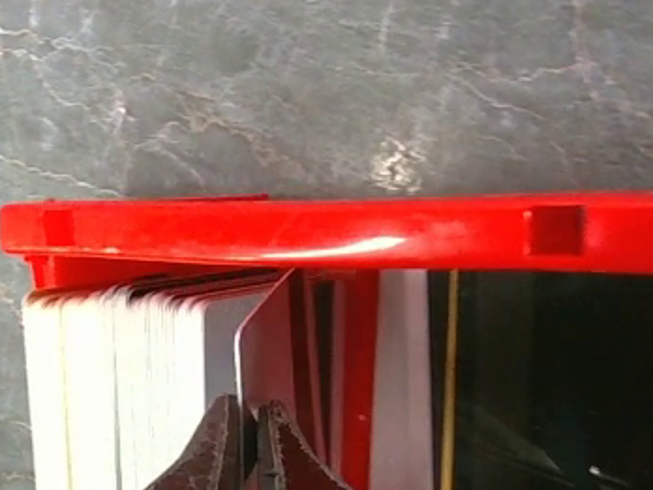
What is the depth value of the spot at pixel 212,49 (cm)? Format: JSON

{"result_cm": 21.1}

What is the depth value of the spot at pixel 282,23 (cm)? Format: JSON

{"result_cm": 20.3}

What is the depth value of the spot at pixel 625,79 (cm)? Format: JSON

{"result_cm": 17.2}

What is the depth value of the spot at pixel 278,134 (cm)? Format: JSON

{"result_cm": 20.6}

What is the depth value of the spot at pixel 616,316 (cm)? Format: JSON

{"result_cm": 17.0}

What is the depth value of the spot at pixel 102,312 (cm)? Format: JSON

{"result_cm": 15.4}

